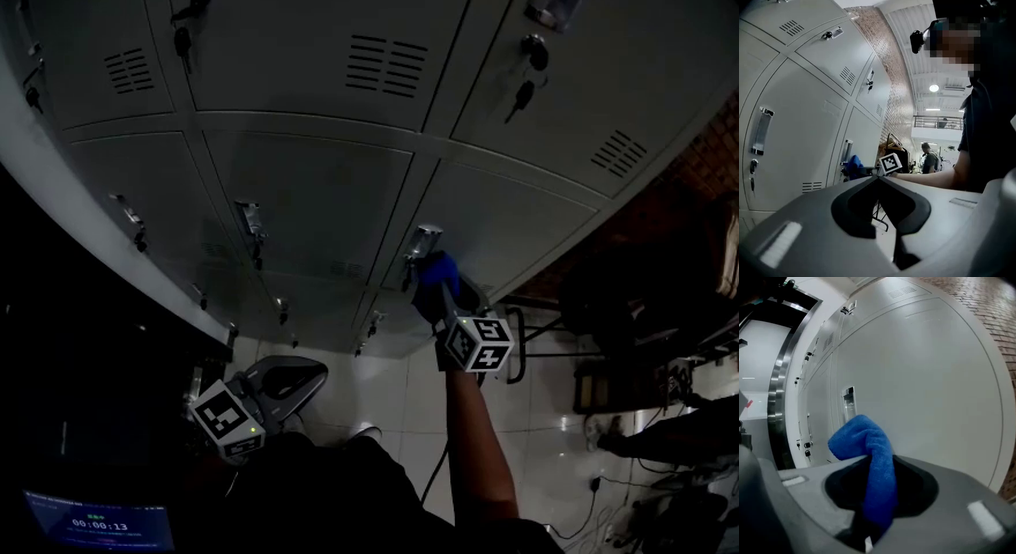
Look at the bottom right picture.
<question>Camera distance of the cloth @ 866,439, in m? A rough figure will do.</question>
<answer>0.11 meters</answer>
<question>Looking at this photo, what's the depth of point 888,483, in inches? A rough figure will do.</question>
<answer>3 inches</answer>
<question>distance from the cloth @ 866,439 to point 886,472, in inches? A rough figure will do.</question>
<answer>2 inches</answer>
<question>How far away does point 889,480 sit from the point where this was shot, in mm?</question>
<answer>74 millimeters</answer>
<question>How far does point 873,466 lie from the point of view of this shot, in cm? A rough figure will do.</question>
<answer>8 centimeters</answer>
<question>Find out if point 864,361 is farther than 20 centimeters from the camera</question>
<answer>no</answer>
